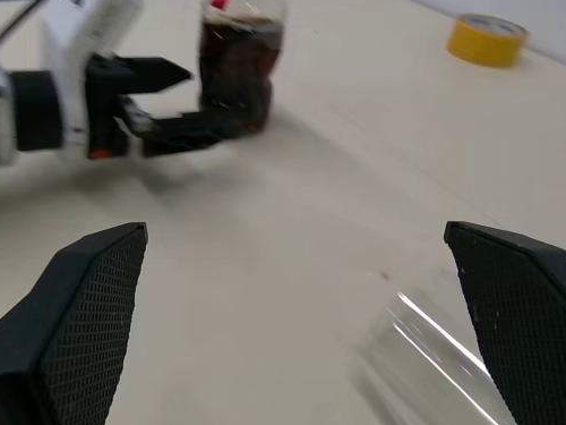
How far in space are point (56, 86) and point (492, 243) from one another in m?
0.242

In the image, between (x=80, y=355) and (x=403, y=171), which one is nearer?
(x=80, y=355)

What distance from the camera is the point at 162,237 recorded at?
26.6cm

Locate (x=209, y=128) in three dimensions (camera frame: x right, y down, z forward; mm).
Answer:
(-49, -56, 295)

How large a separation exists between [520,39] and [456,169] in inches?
12.56

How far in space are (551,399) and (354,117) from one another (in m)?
0.372

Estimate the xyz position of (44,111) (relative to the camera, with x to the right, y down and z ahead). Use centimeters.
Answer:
(-13.4, -5.6, 23.9)

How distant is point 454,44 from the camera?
1.983 ft

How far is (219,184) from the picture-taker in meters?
0.315

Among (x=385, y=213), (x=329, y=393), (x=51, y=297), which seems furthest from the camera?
(x=385, y=213)

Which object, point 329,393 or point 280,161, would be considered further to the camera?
point 280,161

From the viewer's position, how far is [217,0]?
0.307 m

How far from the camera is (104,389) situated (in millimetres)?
75

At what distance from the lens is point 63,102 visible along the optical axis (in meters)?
0.242

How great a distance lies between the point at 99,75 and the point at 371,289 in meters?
0.198

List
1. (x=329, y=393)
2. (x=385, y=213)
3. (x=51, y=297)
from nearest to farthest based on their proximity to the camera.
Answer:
(x=51, y=297) < (x=329, y=393) < (x=385, y=213)

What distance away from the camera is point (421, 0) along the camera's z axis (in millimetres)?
788

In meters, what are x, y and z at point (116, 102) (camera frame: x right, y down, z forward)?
(-0.101, -0.066, 0.261)

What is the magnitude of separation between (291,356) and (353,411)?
0.038 metres

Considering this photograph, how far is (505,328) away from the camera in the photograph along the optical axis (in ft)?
0.277

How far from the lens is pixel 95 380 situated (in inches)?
2.78

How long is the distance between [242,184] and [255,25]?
0.384 ft

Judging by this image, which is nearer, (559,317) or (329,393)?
(559,317)
